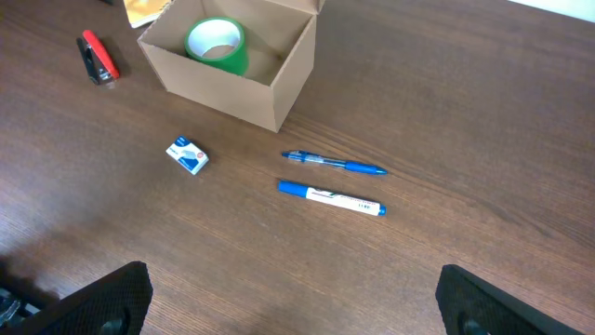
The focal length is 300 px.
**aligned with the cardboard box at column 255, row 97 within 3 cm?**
No

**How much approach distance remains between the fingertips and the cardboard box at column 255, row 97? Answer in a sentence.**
The gripper's remaining advance to be level with the cardboard box at column 255, row 97 is 304 mm.

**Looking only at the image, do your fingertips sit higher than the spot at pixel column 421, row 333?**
Yes.

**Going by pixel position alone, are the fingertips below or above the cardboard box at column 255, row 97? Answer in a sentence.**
In the image, the fingertips are below the cardboard box at column 255, row 97.

